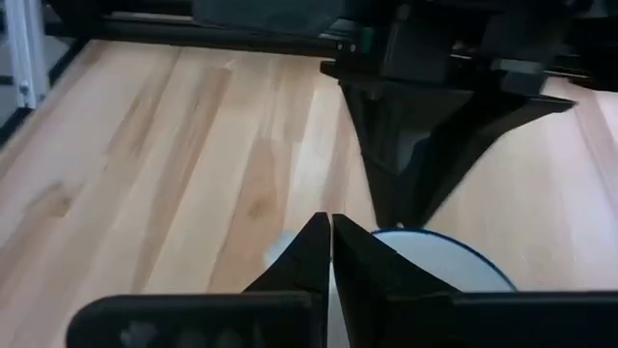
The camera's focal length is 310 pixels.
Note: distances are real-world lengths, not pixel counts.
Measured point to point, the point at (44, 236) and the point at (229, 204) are 14.6 centimeters apart.
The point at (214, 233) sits 24.1 centimeters from the camera.
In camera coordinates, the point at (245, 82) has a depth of 32.2 centimeters.
